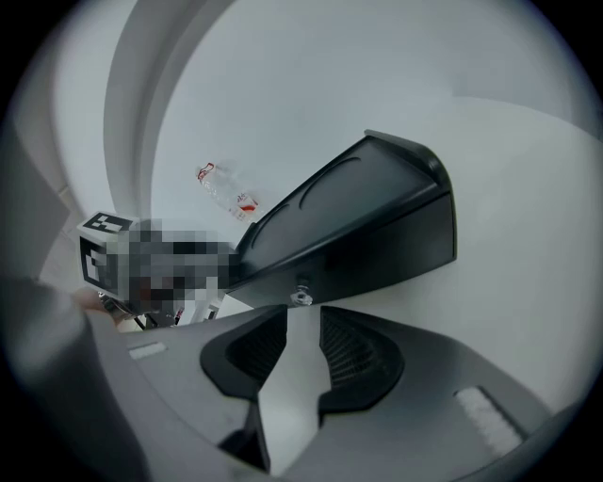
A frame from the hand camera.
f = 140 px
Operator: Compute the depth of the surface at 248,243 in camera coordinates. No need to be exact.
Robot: 22 cm
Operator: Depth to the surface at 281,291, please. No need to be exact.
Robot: 14 cm
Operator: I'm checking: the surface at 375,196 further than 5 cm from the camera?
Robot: yep
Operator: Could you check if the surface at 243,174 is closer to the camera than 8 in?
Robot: nope
